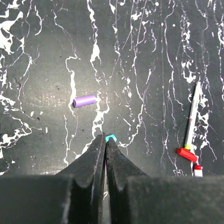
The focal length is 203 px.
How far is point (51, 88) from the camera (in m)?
0.27
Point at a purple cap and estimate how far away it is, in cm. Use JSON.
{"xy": [84, 101], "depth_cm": 28.5}
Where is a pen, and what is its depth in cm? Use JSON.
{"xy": [192, 116], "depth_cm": 36.9}
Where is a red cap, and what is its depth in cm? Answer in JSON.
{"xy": [186, 154], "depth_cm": 35.8}
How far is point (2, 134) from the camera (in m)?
0.25
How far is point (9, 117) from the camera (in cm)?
25.2
